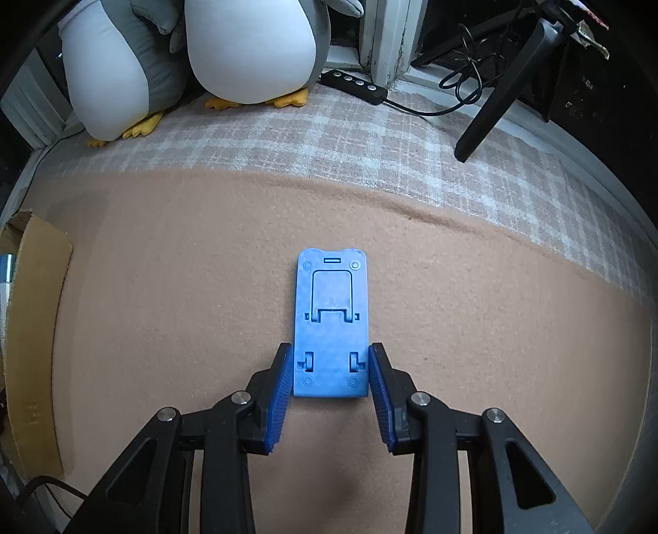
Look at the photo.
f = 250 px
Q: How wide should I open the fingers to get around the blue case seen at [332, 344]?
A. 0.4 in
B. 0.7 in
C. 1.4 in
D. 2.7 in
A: C
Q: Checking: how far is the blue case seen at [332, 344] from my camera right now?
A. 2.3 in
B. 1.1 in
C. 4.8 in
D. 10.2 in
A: C
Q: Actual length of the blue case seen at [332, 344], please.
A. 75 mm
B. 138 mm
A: A
